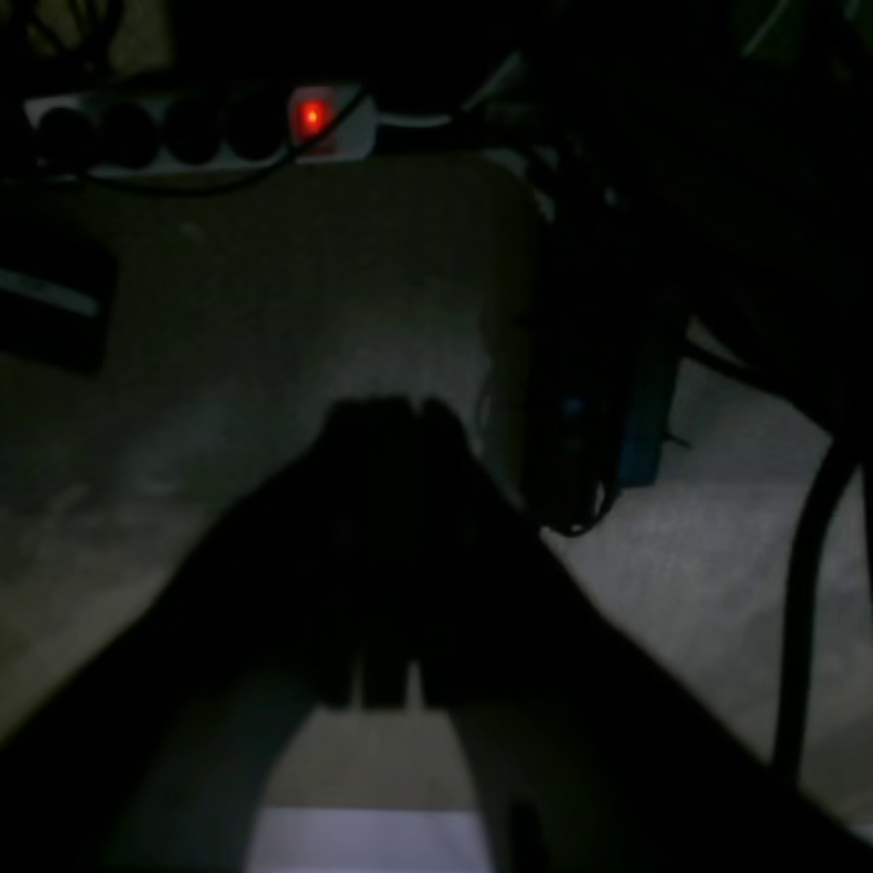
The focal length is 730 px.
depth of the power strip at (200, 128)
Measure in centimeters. 41.6 centimeters
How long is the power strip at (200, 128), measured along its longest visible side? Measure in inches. 8.2 inches
